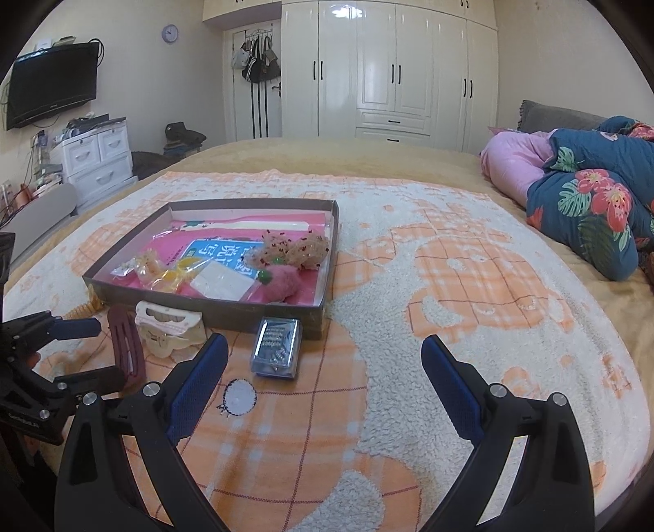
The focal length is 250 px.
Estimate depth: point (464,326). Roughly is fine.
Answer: Its depth is about 8 inches.
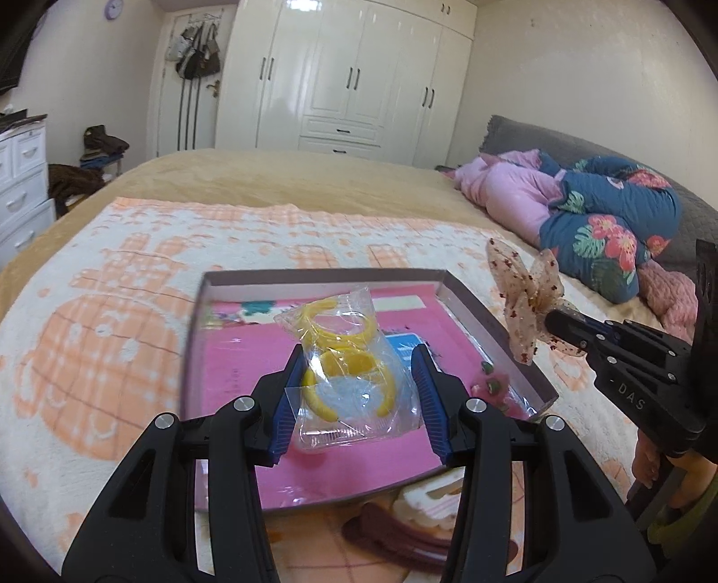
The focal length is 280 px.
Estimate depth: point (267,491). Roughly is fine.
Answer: Its depth is about 5 inches.
